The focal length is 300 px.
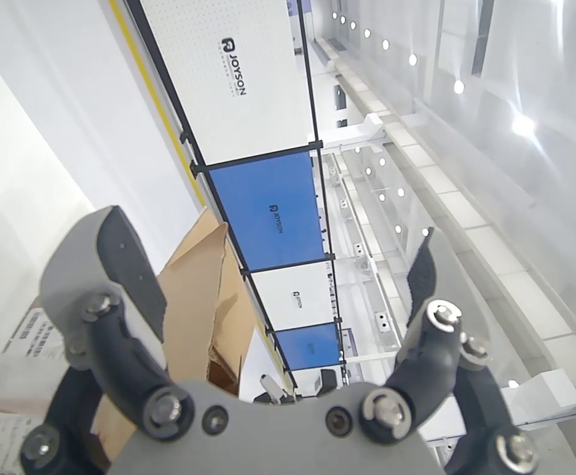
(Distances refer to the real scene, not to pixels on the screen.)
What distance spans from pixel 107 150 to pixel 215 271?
5.183 feet

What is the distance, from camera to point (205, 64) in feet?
6.522

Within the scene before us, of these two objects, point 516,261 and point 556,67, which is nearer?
point 556,67

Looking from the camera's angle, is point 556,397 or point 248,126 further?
point 556,397

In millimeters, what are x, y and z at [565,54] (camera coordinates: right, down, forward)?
(3667, -2388, 3489)

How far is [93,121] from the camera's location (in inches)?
53.80

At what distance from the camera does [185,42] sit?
1884mm

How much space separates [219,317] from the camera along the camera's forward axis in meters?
0.447

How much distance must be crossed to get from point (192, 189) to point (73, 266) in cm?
254.6

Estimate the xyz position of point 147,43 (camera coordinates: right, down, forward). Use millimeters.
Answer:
(-991, -1357, 1886)

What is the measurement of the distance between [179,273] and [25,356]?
183mm

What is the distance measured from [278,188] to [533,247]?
4.597m

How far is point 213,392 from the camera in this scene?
2.52 inches

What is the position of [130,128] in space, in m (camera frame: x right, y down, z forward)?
(-0.958, -0.657, 1.680)

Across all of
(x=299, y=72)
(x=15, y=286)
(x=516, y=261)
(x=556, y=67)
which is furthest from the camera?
(x=516, y=261)

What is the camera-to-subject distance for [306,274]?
11.675ft

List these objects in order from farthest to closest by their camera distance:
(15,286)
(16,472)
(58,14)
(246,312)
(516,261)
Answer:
1. (516,261)
2. (58,14)
3. (246,312)
4. (15,286)
5. (16,472)

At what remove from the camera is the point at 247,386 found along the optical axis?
324.0 centimetres

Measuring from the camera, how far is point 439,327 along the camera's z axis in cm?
8.0

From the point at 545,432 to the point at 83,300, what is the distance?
21.586 ft

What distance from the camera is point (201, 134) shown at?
7.678 ft

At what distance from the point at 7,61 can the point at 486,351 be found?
4.930ft

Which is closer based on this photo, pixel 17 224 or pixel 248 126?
pixel 17 224
